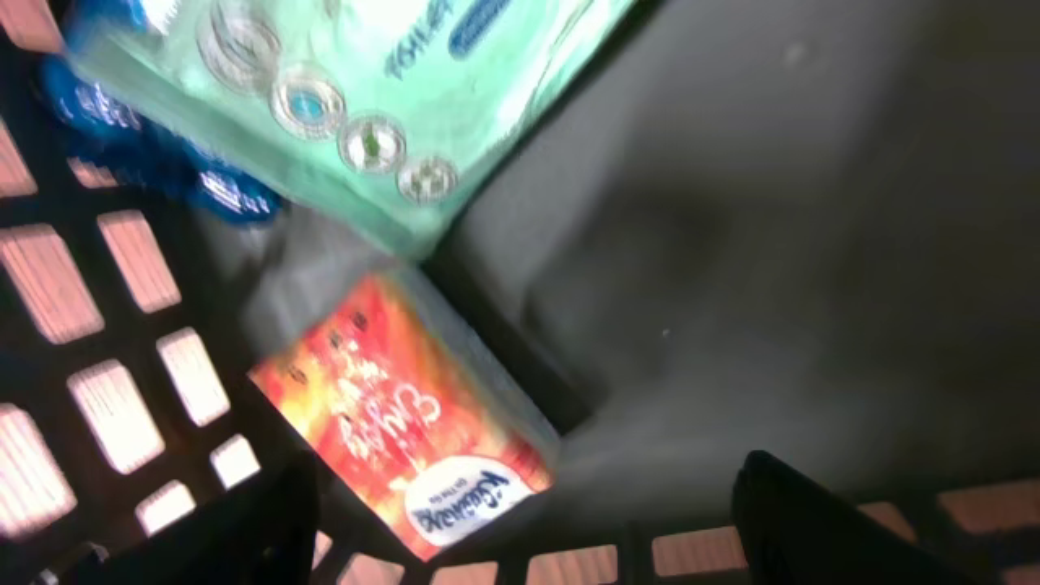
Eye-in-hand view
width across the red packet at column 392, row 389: 7.2 cm
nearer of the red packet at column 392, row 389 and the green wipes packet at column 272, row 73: the green wipes packet
